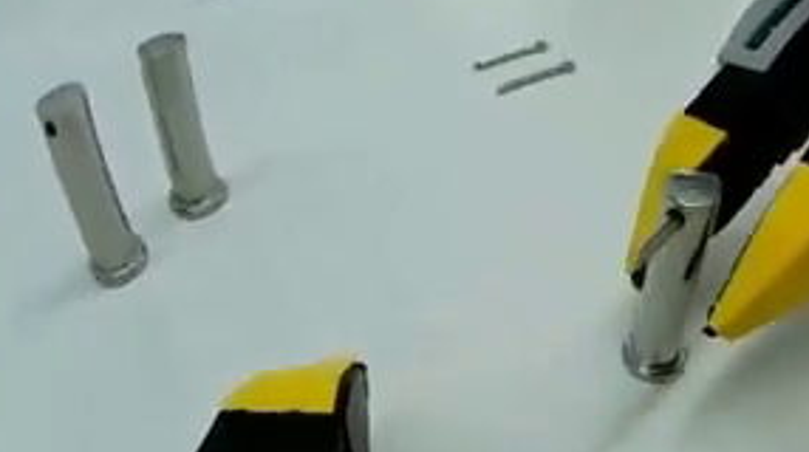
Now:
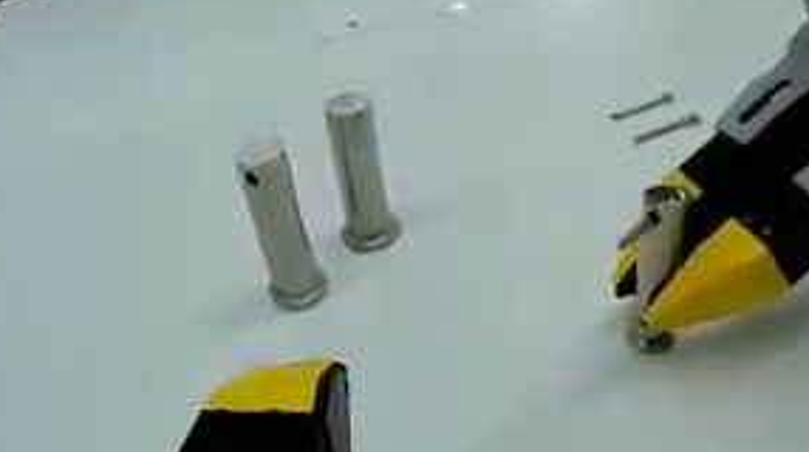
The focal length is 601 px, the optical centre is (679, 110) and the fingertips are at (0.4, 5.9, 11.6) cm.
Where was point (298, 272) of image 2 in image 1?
[113, 242]
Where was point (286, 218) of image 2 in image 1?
[95, 178]
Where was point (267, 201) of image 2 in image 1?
[74, 159]
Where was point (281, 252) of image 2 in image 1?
[94, 220]
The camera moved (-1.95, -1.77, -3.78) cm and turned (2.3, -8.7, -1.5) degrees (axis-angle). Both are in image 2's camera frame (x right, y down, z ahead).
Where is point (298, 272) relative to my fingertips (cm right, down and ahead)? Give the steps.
Same point in image 1: (113, 242)
Lens distortion: too large to triangulate
Depth by eye ≈ 18.5 cm
Right of the camera ≈ -14.2 cm
Down from the camera ≈ 6.1 cm
Offset = (right, down, depth) − fingertips = (-14.2, 6.1, 18.5) − (0.4, 5.9, 11.6) = (-14.6, 0.2, 6.9) cm
Between the fingers? no
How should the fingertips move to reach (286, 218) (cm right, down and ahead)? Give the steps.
Same point in image 1: (95, 178)
Lens distortion: too large to triangulate
Depth by eye ≈ 17.6 cm
Right of the camera ≈ -13.9 cm
Down from the camera ≈ 3.8 cm
Offset = (right, down, depth) − fingertips = (-13.9, 3.8, 17.6) − (0.4, 5.9, 11.6) = (-14.3, -2.1, 6.0) cm
Between the fingers? no
